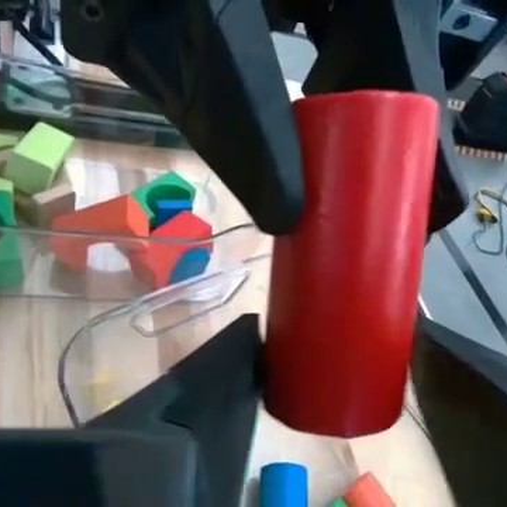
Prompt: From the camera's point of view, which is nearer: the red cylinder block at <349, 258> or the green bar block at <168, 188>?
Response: The red cylinder block

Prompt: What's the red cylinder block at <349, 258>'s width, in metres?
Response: Roughly 0.026 m

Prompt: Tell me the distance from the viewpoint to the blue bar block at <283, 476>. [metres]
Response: Roughly 0.272 m

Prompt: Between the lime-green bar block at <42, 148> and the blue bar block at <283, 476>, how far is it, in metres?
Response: Roughly 0.301 m

